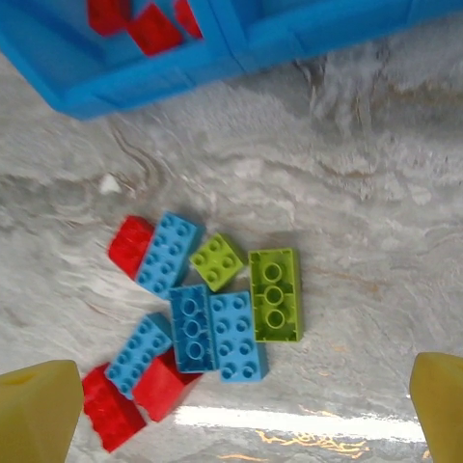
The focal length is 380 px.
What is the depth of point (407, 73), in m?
0.258
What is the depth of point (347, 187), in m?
0.268
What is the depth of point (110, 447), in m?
0.303
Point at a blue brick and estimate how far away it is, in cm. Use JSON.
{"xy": [149, 341], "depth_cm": 29.7}
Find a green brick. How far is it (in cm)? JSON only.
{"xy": [275, 267], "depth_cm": 27.0}
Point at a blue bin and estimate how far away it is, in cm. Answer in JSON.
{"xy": [101, 87], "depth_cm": 27.9}
